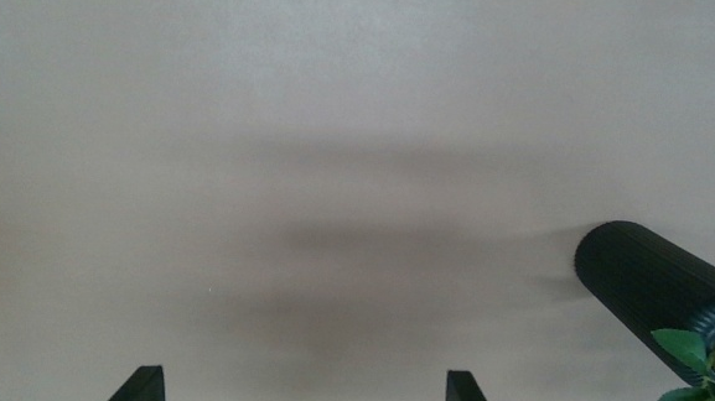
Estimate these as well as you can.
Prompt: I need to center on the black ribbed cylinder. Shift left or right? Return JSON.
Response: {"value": "right"}

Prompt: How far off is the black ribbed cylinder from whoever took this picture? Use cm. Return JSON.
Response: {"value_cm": 43.7}

